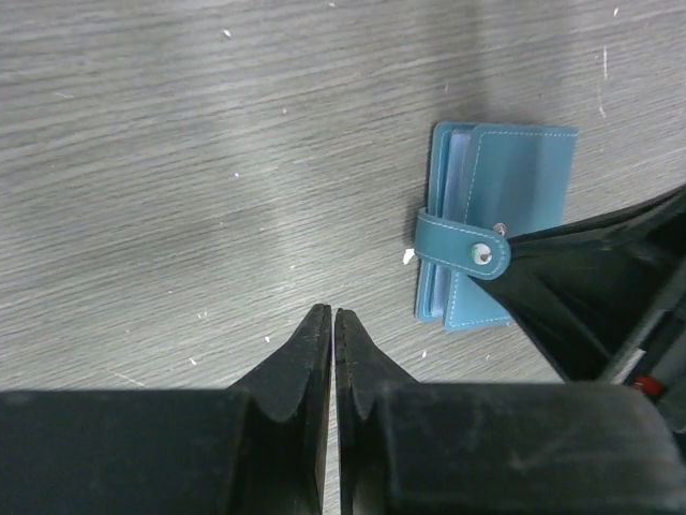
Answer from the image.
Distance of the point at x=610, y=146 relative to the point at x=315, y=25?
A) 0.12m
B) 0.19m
B) 0.19m
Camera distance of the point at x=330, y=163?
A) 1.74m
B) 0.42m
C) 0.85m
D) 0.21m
D) 0.21m
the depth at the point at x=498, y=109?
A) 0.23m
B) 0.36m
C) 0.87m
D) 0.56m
A) 0.23m
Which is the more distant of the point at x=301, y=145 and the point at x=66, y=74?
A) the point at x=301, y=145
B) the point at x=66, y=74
A) the point at x=301, y=145
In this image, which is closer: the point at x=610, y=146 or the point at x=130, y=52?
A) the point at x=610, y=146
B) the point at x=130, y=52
B) the point at x=130, y=52
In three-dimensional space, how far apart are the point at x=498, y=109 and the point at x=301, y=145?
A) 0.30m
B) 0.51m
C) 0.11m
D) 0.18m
C) 0.11m
